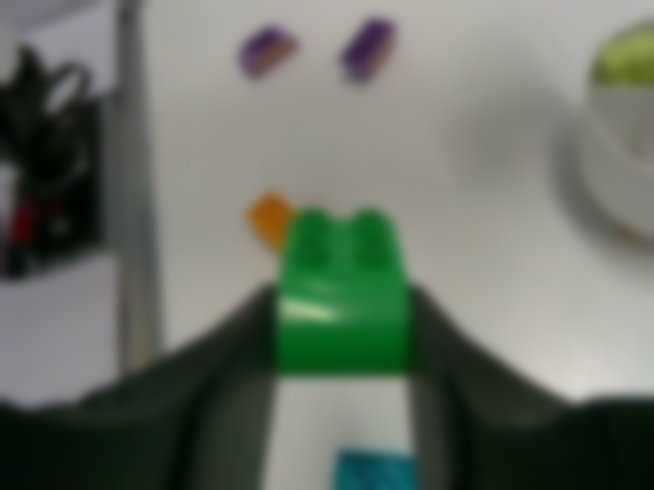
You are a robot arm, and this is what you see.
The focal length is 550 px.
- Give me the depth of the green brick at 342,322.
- 12.7 cm.
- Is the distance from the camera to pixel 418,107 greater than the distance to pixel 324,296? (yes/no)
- Yes.
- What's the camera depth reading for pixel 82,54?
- 70.8 cm.
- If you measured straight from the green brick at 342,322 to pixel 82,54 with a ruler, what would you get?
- 70.9 cm.
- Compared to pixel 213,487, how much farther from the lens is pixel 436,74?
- 43.8 cm.
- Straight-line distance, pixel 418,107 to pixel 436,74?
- 4.4 cm.
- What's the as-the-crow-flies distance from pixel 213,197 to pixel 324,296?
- 41.3 cm.
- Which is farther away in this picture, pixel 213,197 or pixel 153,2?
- Pixel 153,2.
